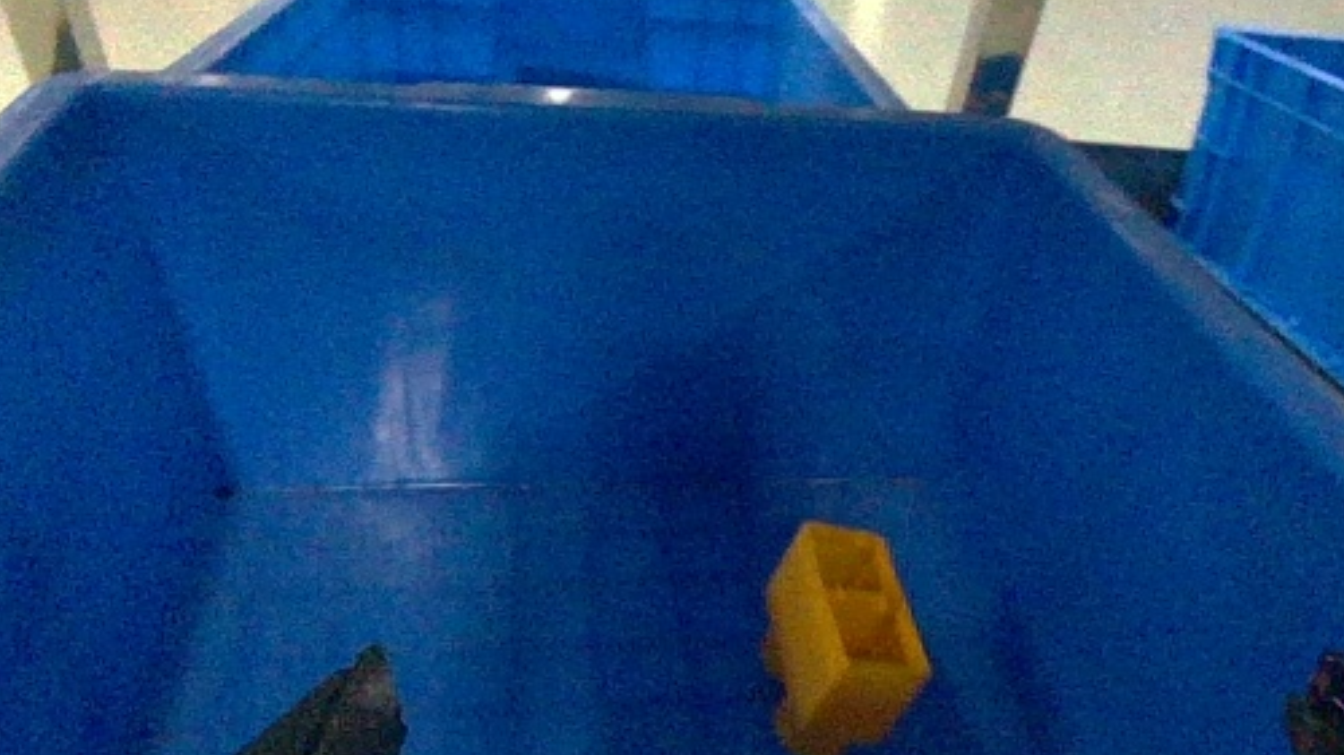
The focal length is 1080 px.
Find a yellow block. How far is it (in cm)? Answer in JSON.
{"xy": [842, 648], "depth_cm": 33.7}
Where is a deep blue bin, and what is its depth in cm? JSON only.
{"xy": [364, 17], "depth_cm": 76.0}
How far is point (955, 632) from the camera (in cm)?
42.0
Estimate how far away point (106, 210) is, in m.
0.355
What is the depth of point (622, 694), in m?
0.386
